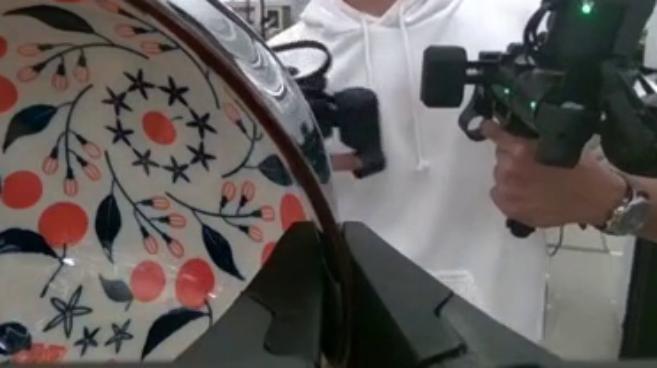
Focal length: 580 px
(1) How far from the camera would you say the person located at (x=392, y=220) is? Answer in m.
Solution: 0.761 m, roughly.
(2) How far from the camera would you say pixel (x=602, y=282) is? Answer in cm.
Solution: I'd say 357.6 cm.
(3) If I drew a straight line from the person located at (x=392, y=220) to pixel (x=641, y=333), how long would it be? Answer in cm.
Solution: Close to 225.7 cm.
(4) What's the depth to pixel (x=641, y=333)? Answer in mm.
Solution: Close to 2557 mm.
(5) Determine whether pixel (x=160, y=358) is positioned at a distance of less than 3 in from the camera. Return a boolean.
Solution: false
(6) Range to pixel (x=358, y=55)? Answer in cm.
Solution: It's about 75.8 cm away.
